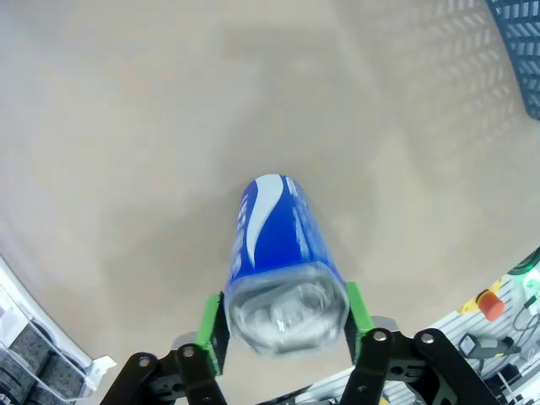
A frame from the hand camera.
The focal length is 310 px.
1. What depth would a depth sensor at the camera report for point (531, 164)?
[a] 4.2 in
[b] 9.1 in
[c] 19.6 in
b
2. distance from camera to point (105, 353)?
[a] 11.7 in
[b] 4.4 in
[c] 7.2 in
a
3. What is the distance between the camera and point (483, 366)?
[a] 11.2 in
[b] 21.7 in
b
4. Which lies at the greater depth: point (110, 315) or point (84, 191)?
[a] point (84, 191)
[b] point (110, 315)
b
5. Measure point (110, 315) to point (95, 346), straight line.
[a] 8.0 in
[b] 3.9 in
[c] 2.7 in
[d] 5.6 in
c
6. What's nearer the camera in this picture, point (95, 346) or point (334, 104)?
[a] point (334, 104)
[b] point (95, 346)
a
